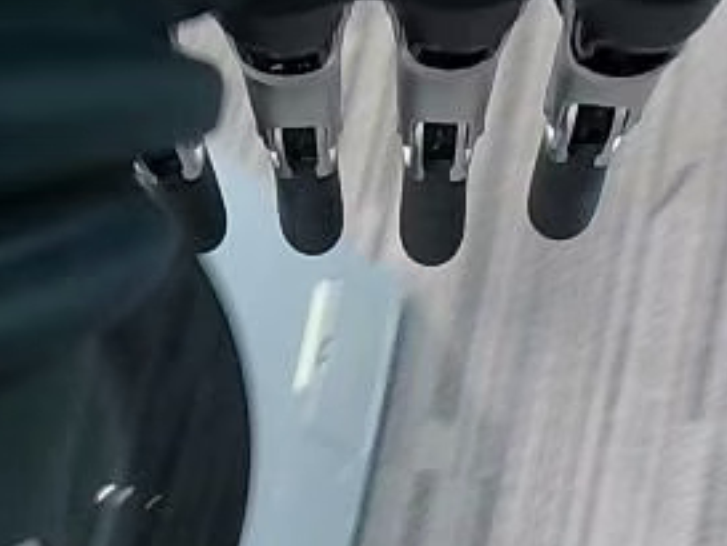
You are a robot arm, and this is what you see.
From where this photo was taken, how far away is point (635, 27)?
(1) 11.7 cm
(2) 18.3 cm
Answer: 1
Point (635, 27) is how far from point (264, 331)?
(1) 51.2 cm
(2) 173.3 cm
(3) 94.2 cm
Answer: 1
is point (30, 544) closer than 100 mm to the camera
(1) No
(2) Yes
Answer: 2
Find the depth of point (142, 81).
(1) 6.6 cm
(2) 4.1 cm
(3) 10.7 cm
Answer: 1
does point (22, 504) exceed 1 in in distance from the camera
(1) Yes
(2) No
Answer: 1
